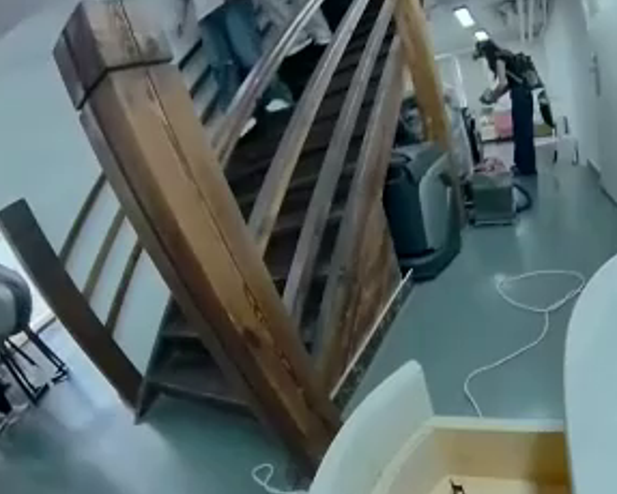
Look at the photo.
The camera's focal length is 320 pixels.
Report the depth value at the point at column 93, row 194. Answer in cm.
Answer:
From where the picture was taken, the point at column 93, row 194 is about 180.7 centimetres away.
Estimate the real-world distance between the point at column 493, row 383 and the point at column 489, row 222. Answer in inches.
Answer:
The point at column 493, row 383 and the point at column 489, row 222 are 63.5 inches apart.
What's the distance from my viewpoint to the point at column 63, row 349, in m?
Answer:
The range from the camera to the point at column 63, row 349 is 2.624 metres.
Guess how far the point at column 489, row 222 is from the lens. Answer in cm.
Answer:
The range from the camera to the point at column 489, row 222 is 225.0 centimetres.
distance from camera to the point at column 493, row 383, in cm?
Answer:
The point at column 493, row 383 appears at a camera distance of 96.0 centimetres.
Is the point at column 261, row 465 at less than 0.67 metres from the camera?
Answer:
No
